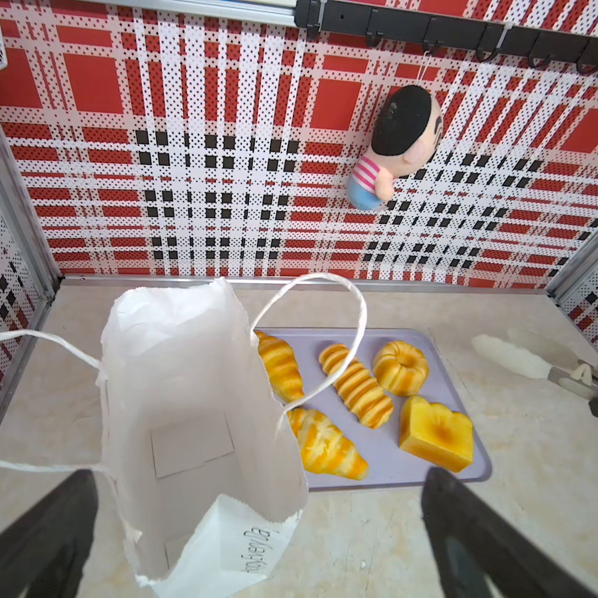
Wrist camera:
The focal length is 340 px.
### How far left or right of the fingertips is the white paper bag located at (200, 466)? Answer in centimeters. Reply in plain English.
The left/right displacement of the white paper bag located at (200, 466) relative to the tool tip is 7.9 centimeters to the left.

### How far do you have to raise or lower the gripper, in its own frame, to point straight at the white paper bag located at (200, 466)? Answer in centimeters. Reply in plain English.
For the arm to point straight at the white paper bag located at (200, 466), its up/down shift in the tool frame is 32.2 centimeters down.

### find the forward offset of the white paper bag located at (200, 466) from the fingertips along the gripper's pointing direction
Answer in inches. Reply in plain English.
Depth-wise, along the approach, the white paper bag located at (200, 466) lies in front of the fingers by 10.0 inches.

